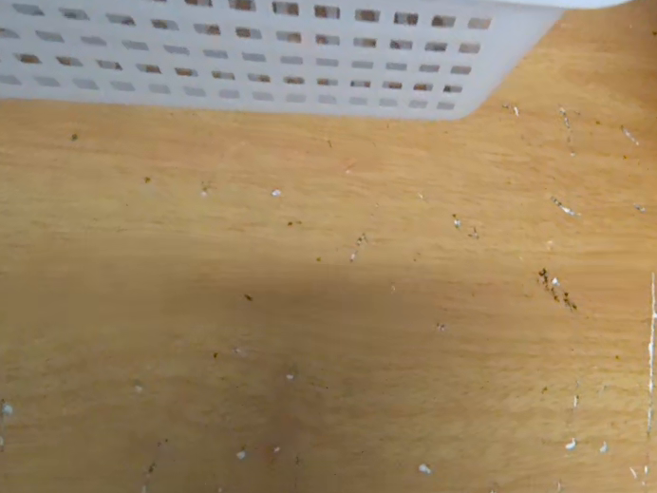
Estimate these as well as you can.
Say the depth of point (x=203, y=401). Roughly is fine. About 21 centimeters.
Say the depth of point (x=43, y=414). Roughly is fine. About 21 centimeters.
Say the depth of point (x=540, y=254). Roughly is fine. About 23 centimeters.
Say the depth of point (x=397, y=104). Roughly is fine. About 24 centimeters.
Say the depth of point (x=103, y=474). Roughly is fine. About 21 centimeters.
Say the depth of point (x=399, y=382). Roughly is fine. About 21 centimeters.
